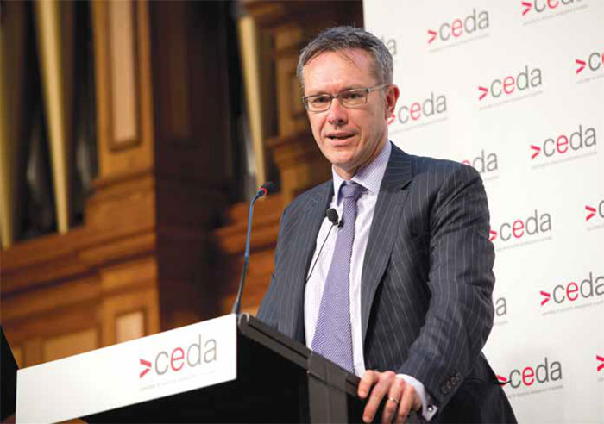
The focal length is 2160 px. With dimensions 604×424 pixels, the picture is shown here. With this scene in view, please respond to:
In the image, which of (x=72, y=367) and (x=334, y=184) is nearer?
(x=72, y=367)

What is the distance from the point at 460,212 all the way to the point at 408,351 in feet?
1.37

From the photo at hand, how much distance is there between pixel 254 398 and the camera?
4.56m

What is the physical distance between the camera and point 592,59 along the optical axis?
771cm

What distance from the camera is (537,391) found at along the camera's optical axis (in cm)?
745

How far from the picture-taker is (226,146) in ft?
44.9

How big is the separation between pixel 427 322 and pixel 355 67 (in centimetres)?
98

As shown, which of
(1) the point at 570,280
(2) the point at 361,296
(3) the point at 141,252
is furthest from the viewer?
(3) the point at 141,252

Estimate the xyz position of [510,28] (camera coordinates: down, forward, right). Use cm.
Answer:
(-69, 819, 79)

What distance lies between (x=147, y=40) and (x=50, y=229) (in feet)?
6.99

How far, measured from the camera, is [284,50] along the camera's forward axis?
12.5 meters

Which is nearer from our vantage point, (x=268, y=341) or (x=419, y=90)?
(x=268, y=341)

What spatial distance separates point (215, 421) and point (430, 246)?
83cm

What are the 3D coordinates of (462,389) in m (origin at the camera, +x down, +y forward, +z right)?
(0.42, 5.12, 0.38)

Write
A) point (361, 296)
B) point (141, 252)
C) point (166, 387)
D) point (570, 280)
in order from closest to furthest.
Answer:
1. point (166, 387)
2. point (361, 296)
3. point (570, 280)
4. point (141, 252)

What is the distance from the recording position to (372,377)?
14.5ft

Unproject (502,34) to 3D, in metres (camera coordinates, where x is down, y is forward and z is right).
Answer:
(-0.67, 8.21, 0.76)

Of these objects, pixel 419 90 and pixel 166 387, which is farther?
pixel 419 90

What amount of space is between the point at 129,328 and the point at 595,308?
18.0 feet

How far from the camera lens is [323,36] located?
572 cm

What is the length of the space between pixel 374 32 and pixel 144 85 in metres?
4.18

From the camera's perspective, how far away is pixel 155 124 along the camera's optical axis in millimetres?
12898

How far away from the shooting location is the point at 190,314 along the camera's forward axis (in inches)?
498
